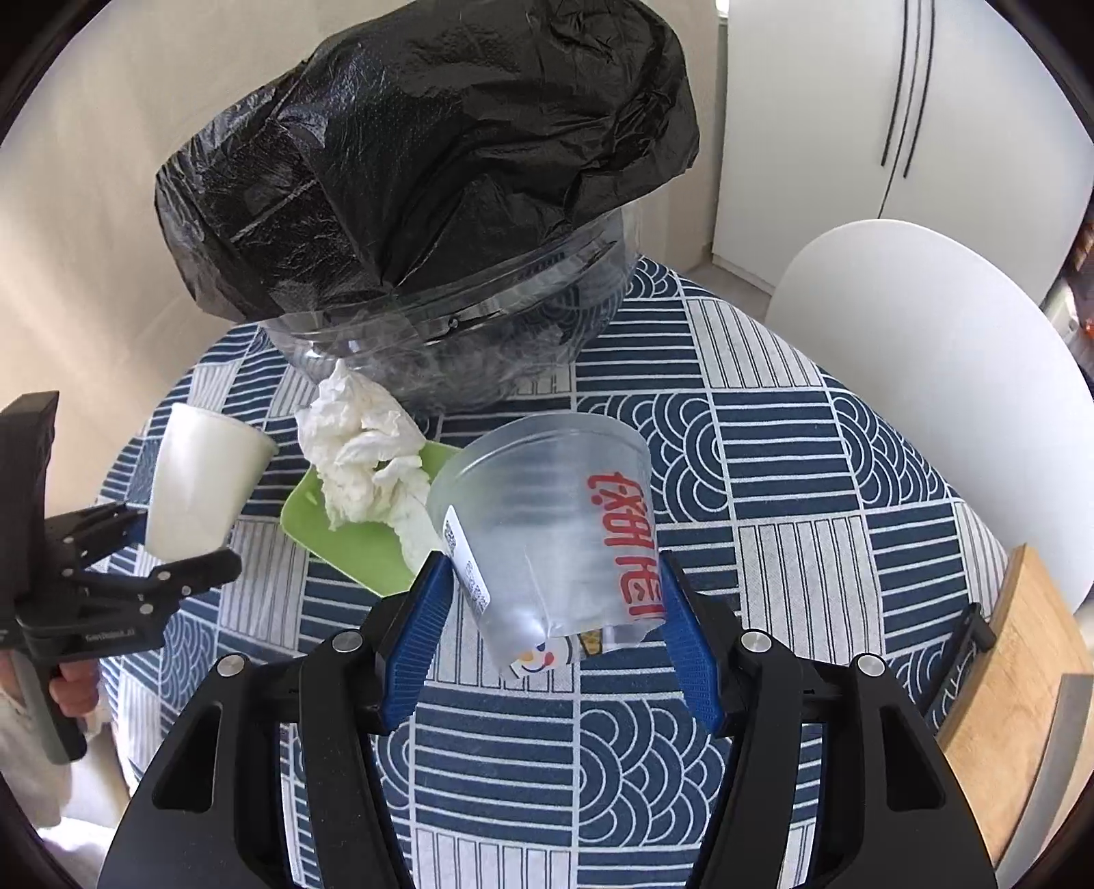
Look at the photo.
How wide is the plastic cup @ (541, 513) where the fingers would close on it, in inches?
2.2 inches
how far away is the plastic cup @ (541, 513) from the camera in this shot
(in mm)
103 millimetres
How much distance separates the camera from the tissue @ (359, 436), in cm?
15.8 centimetres
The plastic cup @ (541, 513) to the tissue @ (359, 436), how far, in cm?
9.5 centimetres
